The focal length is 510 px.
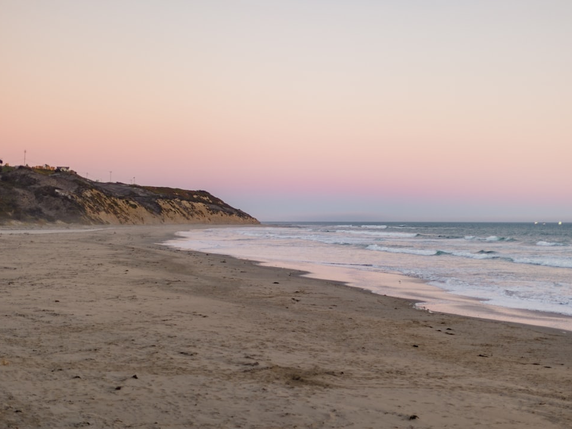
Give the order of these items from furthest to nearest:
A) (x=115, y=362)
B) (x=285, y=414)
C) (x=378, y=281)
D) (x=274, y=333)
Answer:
(x=378, y=281) > (x=274, y=333) > (x=115, y=362) > (x=285, y=414)

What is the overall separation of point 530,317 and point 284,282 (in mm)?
7733

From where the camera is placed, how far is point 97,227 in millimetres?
73625

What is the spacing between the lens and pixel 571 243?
53718 millimetres

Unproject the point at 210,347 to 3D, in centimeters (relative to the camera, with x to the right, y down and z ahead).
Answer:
(-109, 192, 734)

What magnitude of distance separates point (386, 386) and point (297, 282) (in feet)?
36.8

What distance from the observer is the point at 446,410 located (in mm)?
5218

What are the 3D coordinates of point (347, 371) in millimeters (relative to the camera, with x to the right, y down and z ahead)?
(788, 2027, 6531)

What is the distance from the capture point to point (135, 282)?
14429 millimetres

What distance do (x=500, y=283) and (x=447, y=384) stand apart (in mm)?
14349

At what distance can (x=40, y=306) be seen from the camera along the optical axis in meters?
9.67

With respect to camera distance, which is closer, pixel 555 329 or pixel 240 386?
pixel 240 386

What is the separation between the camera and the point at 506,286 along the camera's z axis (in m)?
18.1

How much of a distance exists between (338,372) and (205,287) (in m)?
8.63

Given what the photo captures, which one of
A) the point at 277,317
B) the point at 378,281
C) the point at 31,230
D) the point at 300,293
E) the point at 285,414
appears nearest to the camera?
the point at 285,414

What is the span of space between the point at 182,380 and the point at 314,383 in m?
1.53

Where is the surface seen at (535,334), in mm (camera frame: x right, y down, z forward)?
(4923, 2372, 9992)

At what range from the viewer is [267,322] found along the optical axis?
9.65 m

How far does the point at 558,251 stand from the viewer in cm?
4091

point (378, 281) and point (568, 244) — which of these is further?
point (568, 244)

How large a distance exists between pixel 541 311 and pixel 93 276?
12.5m

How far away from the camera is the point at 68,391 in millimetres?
5234

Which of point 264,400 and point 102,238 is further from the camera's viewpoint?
point 102,238
